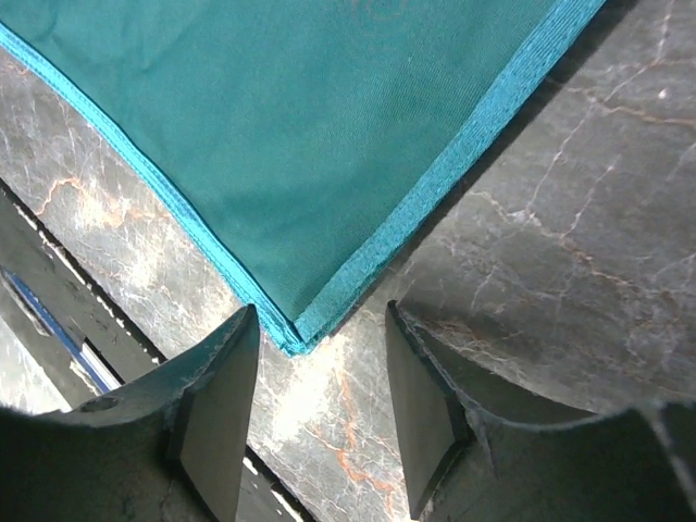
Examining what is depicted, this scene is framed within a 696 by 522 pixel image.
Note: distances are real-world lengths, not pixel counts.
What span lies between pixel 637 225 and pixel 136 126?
0.611 ft

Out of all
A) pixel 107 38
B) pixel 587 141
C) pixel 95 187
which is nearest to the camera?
pixel 587 141

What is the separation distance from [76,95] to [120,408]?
198mm

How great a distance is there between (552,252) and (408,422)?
57 millimetres

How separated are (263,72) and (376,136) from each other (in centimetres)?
4.7

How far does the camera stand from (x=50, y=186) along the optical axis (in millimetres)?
264

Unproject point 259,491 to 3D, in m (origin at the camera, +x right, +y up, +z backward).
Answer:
(-0.043, -0.111, -0.224)

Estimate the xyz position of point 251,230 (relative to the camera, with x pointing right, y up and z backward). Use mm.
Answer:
(-36, 12, -175)

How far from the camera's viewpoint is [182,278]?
215mm

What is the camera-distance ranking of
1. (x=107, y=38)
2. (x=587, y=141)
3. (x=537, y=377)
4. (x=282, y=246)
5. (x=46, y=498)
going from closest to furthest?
(x=46, y=498) < (x=587, y=141) < (x=537, y=377) < (x=282, y=246) < (x=107, y=38)

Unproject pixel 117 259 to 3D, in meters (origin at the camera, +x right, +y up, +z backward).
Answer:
(-0.121, 0.001, -0.242)

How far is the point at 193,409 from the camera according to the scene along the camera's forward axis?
0.071m

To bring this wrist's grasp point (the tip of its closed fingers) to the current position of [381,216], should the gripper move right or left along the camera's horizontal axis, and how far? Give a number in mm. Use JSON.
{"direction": "right", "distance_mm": 18}

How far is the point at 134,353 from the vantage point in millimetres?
259

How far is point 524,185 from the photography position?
0.121 meters

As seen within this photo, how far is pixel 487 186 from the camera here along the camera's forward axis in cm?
12.7

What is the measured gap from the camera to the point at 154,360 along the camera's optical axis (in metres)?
0.249

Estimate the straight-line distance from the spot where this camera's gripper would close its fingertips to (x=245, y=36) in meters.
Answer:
0.095

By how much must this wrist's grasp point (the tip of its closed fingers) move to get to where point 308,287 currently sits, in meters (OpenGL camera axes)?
(-0.006, 0.008, -0.016)

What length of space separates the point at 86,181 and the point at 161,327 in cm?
8.7

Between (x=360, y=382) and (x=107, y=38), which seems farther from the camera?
(x=107, y=38)

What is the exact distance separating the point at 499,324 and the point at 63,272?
26.5cm

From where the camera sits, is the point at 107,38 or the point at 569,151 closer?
the point at 569,151

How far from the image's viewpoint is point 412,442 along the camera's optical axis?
9.7cm

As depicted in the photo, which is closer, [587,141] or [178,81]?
[587,141]

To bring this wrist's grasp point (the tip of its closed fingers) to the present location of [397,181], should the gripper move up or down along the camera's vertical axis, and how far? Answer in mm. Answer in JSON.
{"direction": "up", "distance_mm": 41}

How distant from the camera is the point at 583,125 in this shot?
0.363 feet
